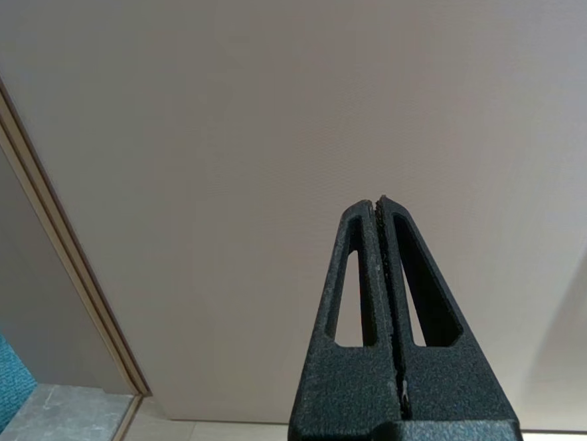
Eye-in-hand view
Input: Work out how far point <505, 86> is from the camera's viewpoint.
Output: Around 45.0 centimetres.
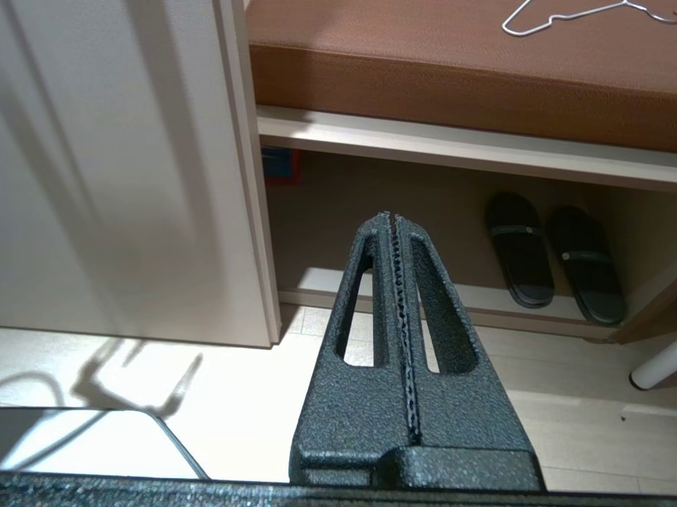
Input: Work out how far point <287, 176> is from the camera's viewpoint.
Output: Around 100.2 centimetres.
